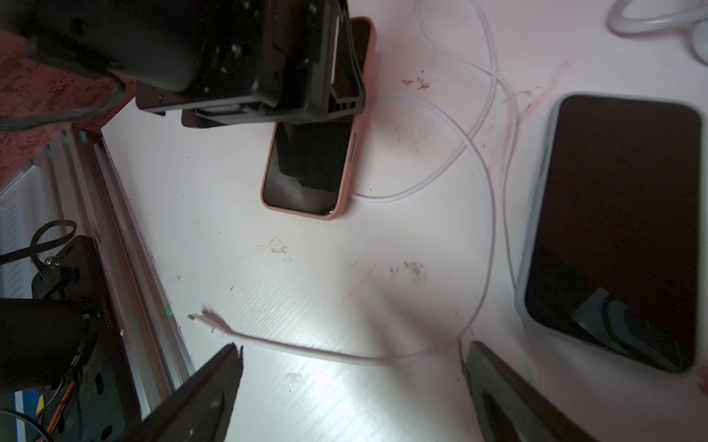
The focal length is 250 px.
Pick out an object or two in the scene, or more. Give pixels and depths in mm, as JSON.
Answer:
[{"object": "plug", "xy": [199, 319], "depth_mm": 202}]

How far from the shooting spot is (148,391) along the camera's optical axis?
0.195m

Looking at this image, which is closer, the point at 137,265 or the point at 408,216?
the point at 408,216

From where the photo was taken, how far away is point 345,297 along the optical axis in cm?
17.5

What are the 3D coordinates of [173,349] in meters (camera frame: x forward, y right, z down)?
(0.203, -0.144, 0.101)

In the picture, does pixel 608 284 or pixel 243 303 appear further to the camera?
pixel 243 303

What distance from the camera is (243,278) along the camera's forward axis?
20.3 centimetres

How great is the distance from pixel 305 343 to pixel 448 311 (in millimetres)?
98

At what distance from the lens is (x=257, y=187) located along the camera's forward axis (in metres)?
0.230

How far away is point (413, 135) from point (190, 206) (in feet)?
0.727

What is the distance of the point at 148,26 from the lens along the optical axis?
0.089m

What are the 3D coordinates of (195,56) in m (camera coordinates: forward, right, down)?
(0.104, -0.064, -0.063)

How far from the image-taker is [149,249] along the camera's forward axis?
24.4 centimetres

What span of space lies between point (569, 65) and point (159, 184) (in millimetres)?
389

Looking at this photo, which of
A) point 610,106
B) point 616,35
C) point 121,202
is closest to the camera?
point 610,106

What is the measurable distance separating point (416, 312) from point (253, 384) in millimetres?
123

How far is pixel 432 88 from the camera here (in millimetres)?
213

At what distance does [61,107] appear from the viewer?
350mm
